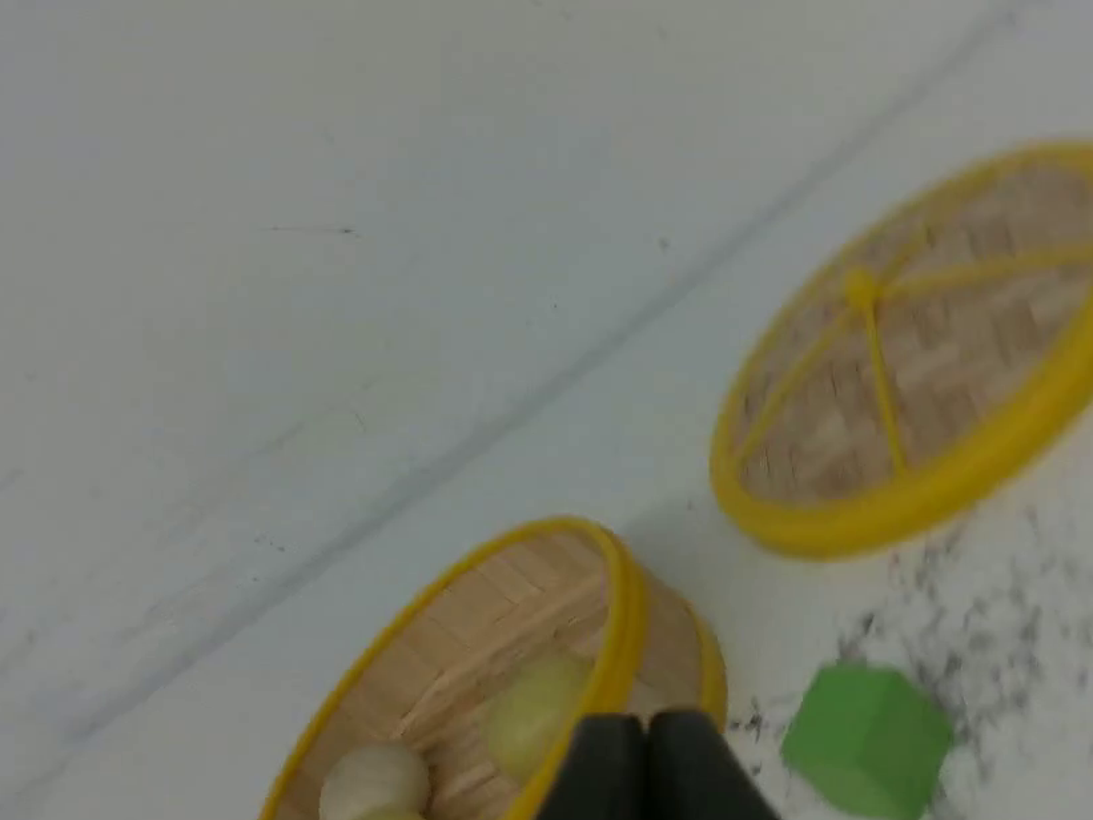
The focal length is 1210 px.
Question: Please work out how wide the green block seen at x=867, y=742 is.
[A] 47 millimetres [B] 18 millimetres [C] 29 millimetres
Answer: A

